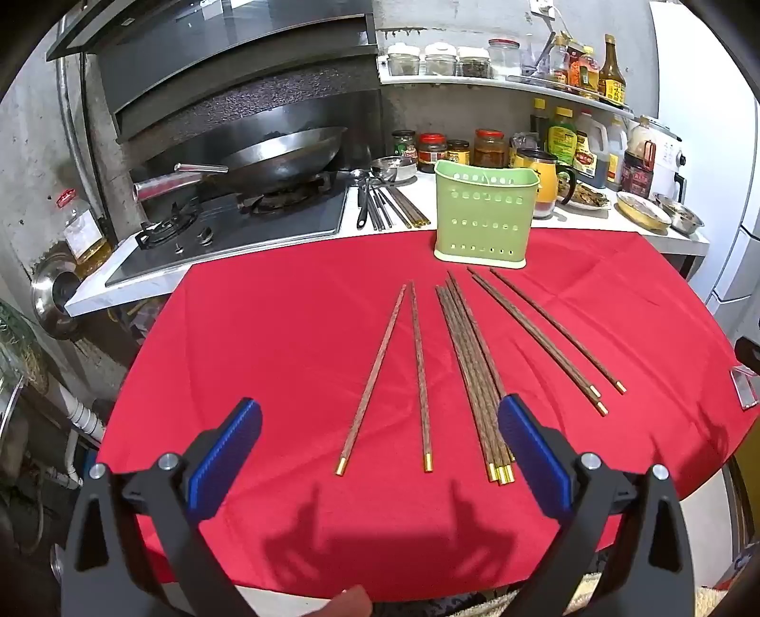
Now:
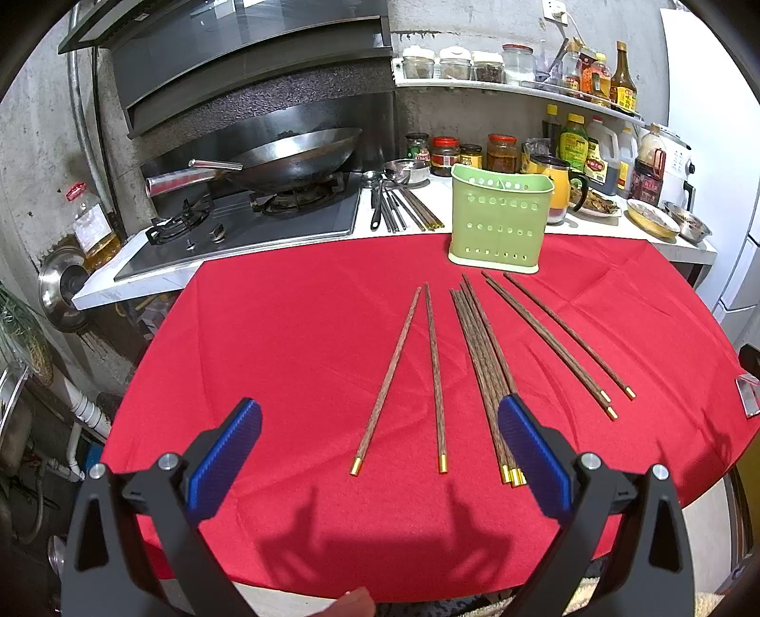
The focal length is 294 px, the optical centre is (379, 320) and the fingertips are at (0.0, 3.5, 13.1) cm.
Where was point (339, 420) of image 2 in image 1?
[323, 420]
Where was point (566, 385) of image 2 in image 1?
[554, 380]
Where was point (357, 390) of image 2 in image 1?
[341, 389]
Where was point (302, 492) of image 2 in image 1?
[288, 493]
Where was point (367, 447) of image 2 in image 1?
[352, 446]
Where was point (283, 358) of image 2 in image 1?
[268, 359]
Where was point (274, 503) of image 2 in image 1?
[260, 504]
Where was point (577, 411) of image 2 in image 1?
[565, 406]
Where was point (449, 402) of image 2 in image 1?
[433, 400]
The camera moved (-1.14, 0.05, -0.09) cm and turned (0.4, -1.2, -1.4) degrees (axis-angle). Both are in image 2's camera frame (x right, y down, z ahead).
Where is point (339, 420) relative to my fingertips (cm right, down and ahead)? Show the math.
Match in image 1: (323, 420)
Lens distortion: too large to triangulate
Depth: about 26.1 cm
Right of the camera: about -3.7 cm
Down from the camera: about 9.4 cm
Offset = (right, down, depth) - fingertips = (-3.7, 9.4, 26.1) - (0.0, 3.5, 13.1) = (-3.7, 5.9, 13.0) cm
Between the fingers? no
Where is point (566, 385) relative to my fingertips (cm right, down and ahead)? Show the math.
Match in image 1: (554, 380)
Lens distortion: too large to triangulate
Depth: about 25.5 cm
Right of the camera: about 19.5 cm
Down from the camera: about 6.8 cm
Offset = (right, down, depth) - fingertips = (19.5, 6.8, 25.5) - (0.0, 3.5, 13.1) = (19.5, 3.3, 12.4) cm
Between the fingers? no
